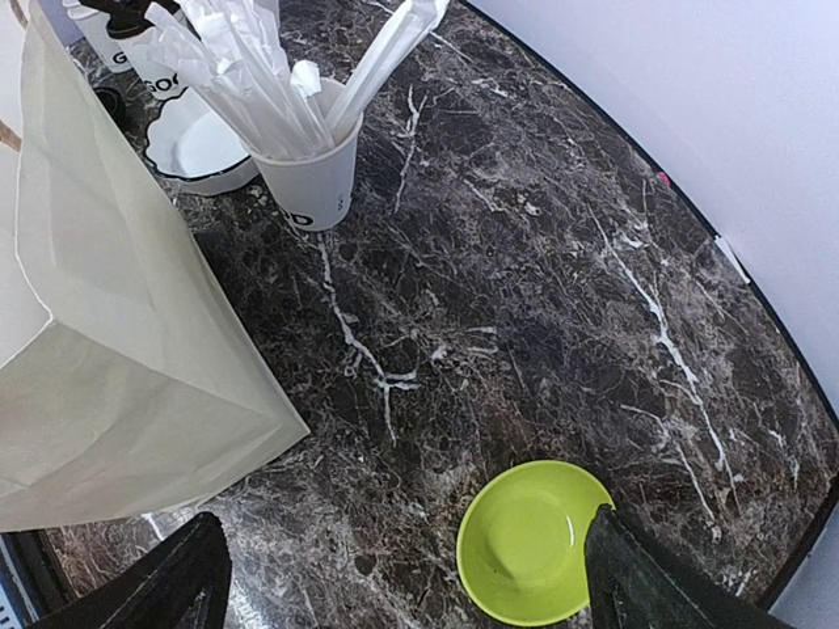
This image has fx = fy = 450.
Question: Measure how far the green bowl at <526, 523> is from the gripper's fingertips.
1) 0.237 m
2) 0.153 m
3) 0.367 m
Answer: 1)

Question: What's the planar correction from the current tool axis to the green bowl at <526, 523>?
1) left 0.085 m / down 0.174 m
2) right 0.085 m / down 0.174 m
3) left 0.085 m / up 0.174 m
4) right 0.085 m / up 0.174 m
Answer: 2)

